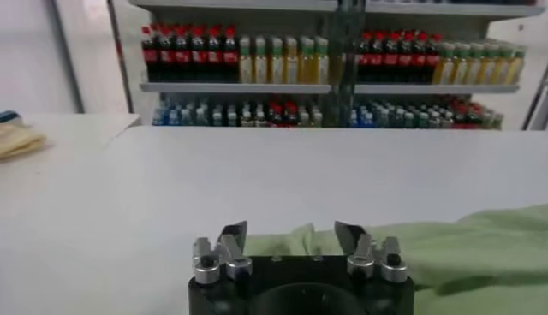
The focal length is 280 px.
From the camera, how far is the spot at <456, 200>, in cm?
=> 37.4 cm
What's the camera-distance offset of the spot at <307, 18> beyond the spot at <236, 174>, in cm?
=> 110.8 cm
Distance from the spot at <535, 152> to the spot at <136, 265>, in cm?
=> 67.1 cm
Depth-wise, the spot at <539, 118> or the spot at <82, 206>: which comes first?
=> the spot at <82, 206>
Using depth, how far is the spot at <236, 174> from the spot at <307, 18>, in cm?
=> 138.6 cm
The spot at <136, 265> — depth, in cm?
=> 26.5 cm
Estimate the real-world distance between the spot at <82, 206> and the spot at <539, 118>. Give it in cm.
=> 177.8 cm
